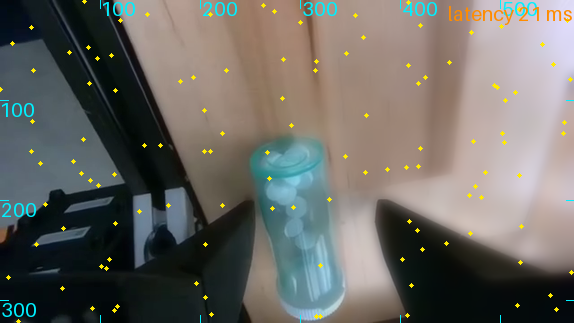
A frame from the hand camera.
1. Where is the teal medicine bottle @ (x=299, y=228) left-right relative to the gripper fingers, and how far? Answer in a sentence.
The lateral offset of the teal medicine bottle @ (x=299, y=228) from the gripper fingertips is 8 millimeters left.
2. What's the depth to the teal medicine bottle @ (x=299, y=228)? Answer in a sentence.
The distance between the lens and the teal medicine bottle @ (x=299, y=228) is 95 millimeters.
